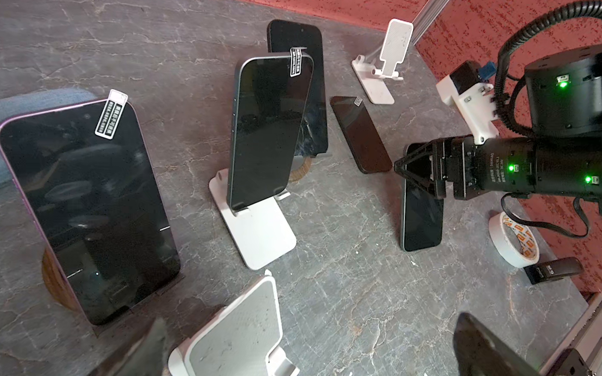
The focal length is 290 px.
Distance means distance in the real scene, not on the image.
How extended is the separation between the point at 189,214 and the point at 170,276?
76 mm

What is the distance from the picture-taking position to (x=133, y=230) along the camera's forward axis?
0.729 ft

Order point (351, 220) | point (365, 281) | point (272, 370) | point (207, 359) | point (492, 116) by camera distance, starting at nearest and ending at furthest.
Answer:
point (207, 359) < point (272, 370) < point (492, 116) < point (365, 281) < point (351, 220)

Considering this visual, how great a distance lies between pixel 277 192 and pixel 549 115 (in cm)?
26.4

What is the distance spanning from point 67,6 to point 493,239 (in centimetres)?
73.3

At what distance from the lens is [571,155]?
25.2cm

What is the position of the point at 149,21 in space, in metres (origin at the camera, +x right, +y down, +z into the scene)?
(-0.223, -0.230, 0.418)

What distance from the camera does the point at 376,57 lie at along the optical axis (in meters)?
0.584

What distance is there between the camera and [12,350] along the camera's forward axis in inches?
8.80

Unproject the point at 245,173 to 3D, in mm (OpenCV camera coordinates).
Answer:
(-51, -13, 270)

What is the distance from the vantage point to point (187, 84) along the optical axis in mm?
395

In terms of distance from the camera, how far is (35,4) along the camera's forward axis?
13.95 inches

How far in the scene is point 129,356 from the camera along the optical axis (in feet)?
0.264

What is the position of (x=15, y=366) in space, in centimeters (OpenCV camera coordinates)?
(-20.2, 11.7, 22.1)

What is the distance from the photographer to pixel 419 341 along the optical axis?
0.363m

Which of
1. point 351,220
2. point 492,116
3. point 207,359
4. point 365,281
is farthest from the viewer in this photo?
point 351,220

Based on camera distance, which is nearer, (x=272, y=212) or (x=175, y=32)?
(x=272, y=212)

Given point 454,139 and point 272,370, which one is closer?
point 272,370

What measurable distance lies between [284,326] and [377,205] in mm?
216

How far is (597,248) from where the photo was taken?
1.885 feet

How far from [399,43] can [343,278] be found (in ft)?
1.375

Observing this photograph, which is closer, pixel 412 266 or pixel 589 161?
pixel 589 161

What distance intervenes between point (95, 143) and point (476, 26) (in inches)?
33.22
